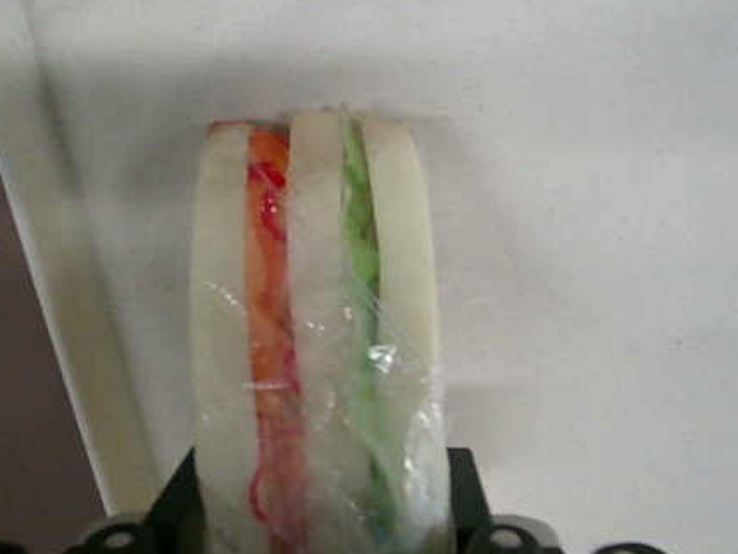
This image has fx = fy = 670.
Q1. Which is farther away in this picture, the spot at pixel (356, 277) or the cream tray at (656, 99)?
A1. cream tray at (656, 99)

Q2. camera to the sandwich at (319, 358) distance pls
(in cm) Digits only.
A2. 11.8

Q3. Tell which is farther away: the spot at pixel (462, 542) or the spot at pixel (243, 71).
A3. spot at pixel (243, 71)

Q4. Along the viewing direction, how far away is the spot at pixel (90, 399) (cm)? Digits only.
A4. 17.9

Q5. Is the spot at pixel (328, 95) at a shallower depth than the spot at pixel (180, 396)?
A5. Yes

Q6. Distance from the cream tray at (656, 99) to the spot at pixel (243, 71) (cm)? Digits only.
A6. 9.9

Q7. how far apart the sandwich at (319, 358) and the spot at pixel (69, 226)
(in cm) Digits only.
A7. 8.3

